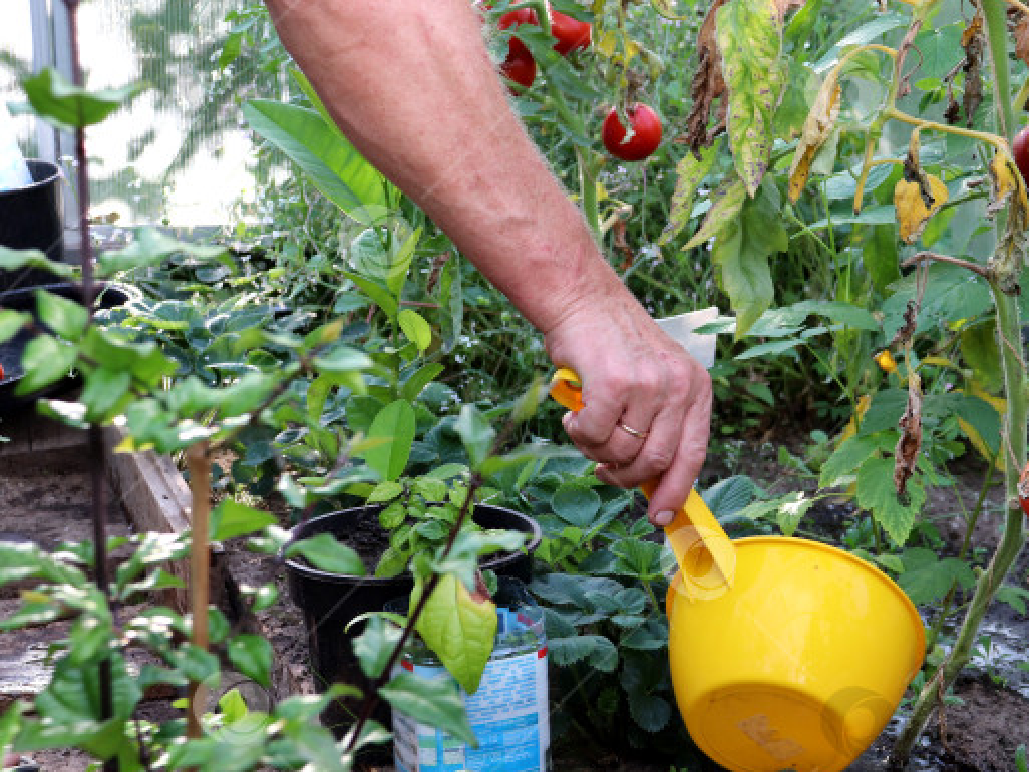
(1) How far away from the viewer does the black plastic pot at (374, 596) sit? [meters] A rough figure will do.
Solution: approximately 1.41 meters
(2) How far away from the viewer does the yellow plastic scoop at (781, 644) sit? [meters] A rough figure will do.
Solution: approximately 1.28 meters
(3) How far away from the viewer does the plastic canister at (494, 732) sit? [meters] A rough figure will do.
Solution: approximately 1.30 meters
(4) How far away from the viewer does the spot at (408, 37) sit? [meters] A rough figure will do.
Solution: approximately 1.13 meters
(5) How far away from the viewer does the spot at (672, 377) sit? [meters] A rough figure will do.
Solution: approximately 1.19 meters
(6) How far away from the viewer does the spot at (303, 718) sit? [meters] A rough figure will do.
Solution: approximately 0.85 meters
